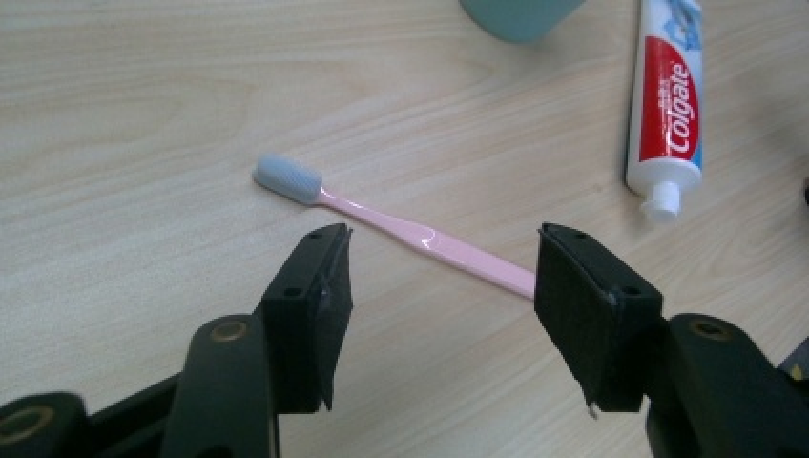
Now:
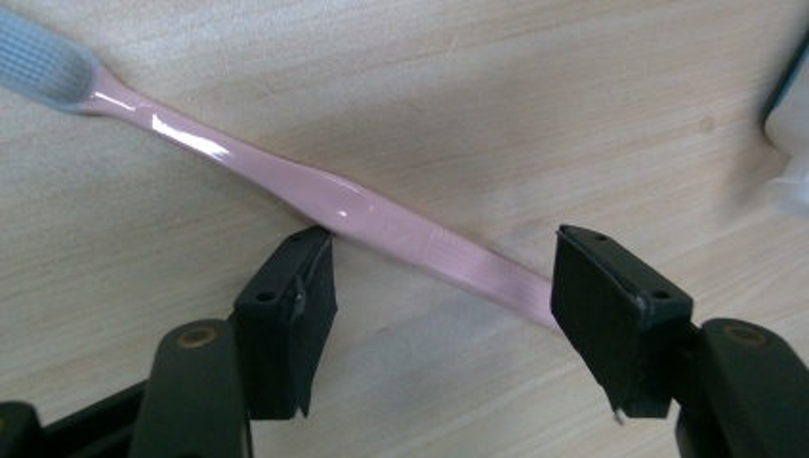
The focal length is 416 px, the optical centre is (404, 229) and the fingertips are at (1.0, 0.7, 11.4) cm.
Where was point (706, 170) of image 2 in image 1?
[608, 211]
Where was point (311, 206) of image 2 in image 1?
[409, 238]
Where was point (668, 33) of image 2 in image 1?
[557, 148]
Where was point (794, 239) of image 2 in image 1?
[682, 249]
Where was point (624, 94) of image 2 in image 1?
[547, 177]
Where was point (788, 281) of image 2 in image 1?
[697, 276]
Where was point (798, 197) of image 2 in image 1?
[656, 208]
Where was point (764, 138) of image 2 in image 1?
[632, 191]
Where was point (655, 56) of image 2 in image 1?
[555, 159]
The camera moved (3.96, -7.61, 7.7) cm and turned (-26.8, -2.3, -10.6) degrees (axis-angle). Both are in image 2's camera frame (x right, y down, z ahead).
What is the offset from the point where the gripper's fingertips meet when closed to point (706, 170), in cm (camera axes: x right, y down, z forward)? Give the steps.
Same point in image 1: (608, 211)
Lens distortion: small
Corrected for the turn = (608, 211) rotated by (26.8, 2.3, 10.6) degrees = (675, 43)
Disparity in y = 43 − 170 = -127 px
Pixels from centre = 43 − 229 = -186 px
Depth = (focal length × move down − pixels from centre × move ahead) ÷ disparity = (416 × (-7.61) − (-186) × 7.7) ÷ (-127) = (-3165.76 − (-1432.2)) ÷ (-127) = -1733.56 ÷ (-127) = 13.7 cm
Right of the camera ≈ 10.1 cm
Down from the camera ≈ -2.0 cm
From the fingertips = (right, down, depth) − fingertips = (10.1, -2.0, 13.7) − (1.0, 0.7, 11.4) = (9.1, -2.7, 2.3) cm
Between the fingers? no
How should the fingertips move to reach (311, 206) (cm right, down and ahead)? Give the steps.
Same point in image 1: (409, 238)
Lens distortion: small
Corrected for the turn = (409, 238) rotated by (26.8, 2.3, 10.6) degrees = (445, 34)
Disparity in y = 34 − 206 = -172 px
Pixels from centre = 34 − 229 = -195 px
Depth = (focal length × move down − pixels from centre × move ahead) ÷ disparity = (416 × (-7.61) − (-195) × 7.7) ÷ (-172) = (-3165.76 − (-1501.5)) ÷ (-172) = -1664.26 ÷ (-172) = 9.7 cm
Right of the camera = (x − centre x) × depth ÷ focal length = (311 − 404) × 9.7 ÷ 416 = -2.2 cm
Down from the camera = (y − centre y) × depth ÷ focal length = (206 − 229) × 9.7 ÷ 416 = -0.5 cm
From the fingertips = (right, down, depth) − fingertips = (-2.2, -0.5, 9.7) − (1.0, 0.7, 11.4) = (-3.2, -1.2, -1.7) cm
Between the fingers? maybe
